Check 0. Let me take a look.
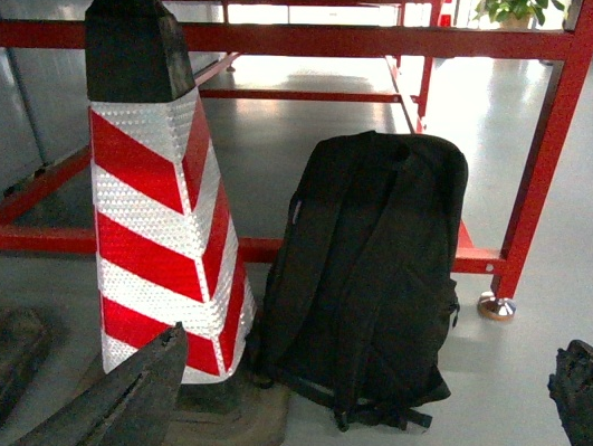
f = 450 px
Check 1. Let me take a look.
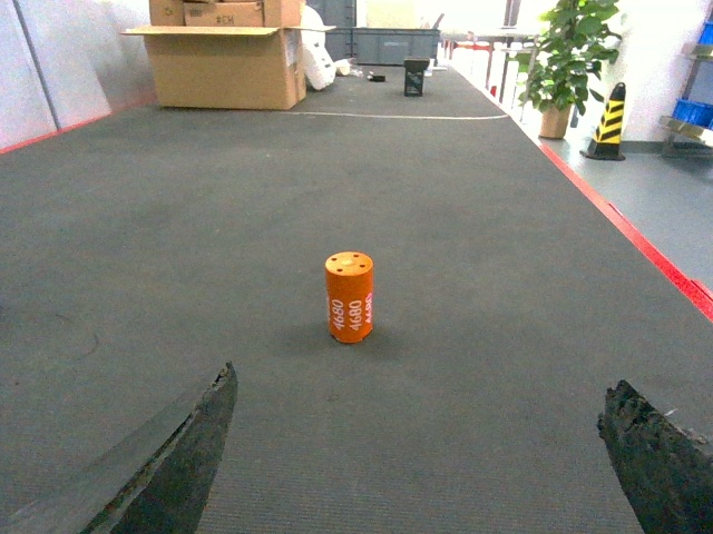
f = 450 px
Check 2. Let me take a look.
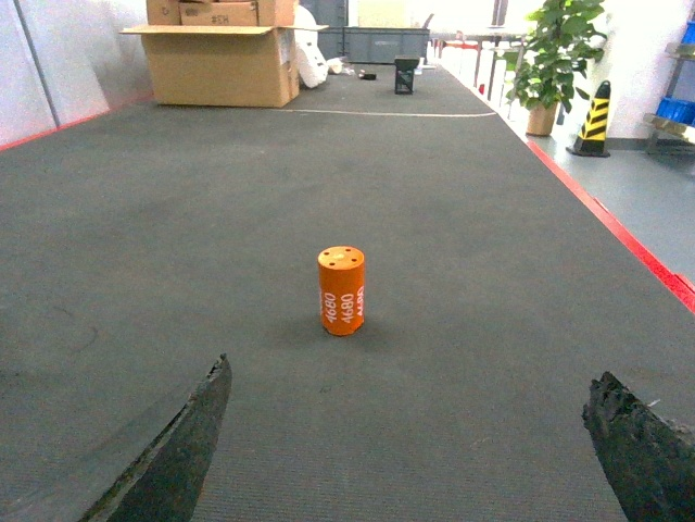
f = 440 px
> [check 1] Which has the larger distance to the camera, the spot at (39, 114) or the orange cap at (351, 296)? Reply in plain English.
Of the pair the spot at (39, 114) and the orange cap at (351, 296), the one farther out is the spot at (39, 114).
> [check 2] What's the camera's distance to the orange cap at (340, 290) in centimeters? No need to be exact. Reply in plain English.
The scene depth at the orange cap at (340, 290) is 42 cm.
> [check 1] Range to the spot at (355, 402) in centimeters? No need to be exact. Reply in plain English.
The distance between the lens and the spot at (355, 402) is 38 cm.
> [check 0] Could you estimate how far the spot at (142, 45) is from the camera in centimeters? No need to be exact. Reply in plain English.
The range from the camera to the spot at (142, 45) is 50 cm.
